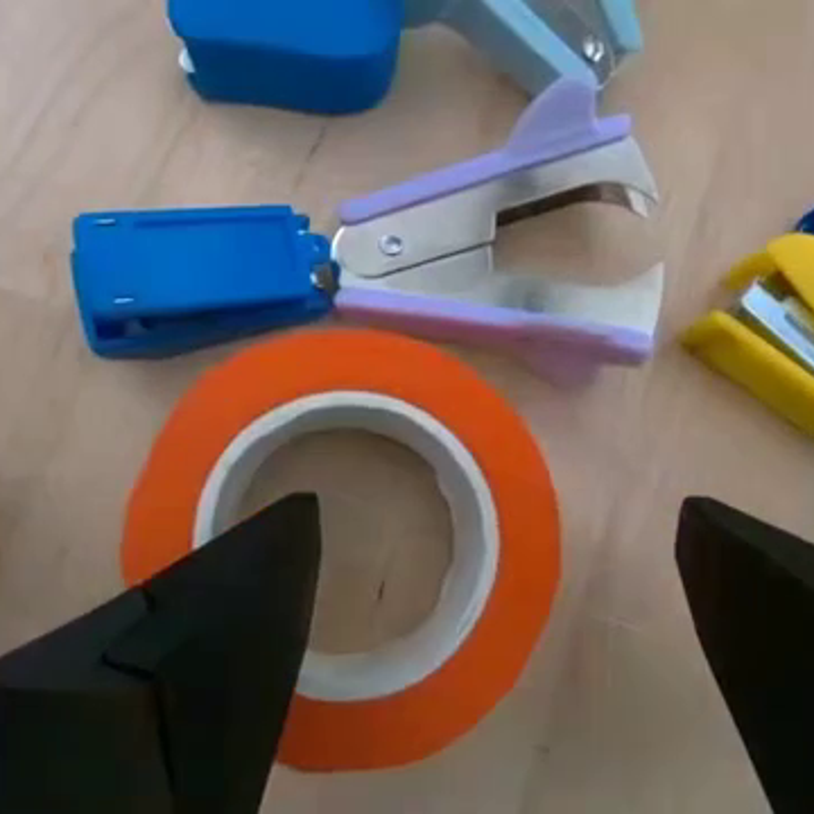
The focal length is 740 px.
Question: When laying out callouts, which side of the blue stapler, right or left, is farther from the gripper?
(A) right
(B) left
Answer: B

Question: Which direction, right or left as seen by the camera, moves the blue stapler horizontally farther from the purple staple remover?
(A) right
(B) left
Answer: B

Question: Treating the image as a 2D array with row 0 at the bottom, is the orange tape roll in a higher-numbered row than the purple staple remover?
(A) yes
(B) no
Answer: B

